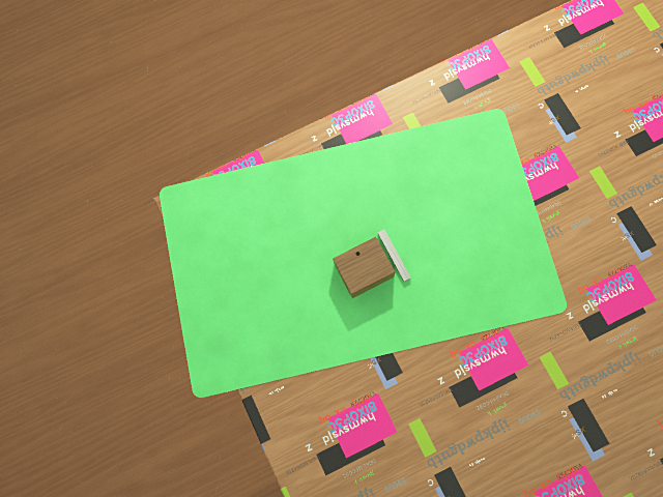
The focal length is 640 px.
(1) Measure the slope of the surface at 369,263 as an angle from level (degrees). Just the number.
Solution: 0
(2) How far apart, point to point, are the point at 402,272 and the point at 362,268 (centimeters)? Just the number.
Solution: 6.5
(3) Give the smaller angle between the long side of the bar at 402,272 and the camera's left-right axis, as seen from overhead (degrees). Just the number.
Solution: 63
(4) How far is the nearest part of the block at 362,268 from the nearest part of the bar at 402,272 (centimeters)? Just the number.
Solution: 0.9
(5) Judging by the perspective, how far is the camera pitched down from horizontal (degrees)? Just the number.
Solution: 76
